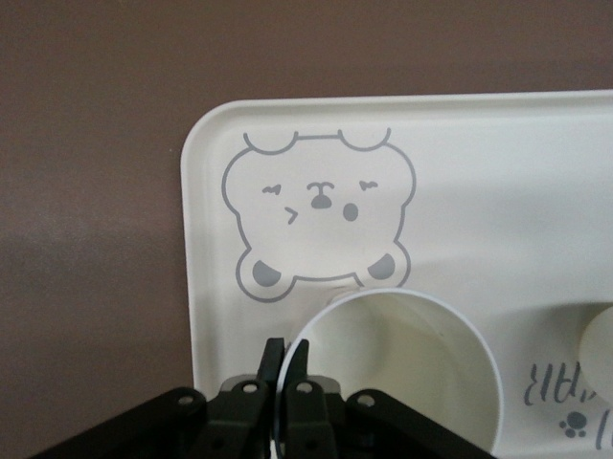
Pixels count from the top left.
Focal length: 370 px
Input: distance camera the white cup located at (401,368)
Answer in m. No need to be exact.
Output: 0.19
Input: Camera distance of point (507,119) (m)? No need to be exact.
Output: 0.20
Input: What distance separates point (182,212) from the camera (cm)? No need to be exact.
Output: 20
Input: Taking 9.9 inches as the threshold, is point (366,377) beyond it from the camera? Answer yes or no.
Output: no
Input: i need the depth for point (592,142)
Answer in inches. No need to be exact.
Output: 8
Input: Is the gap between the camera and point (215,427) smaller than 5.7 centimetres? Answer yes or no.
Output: no
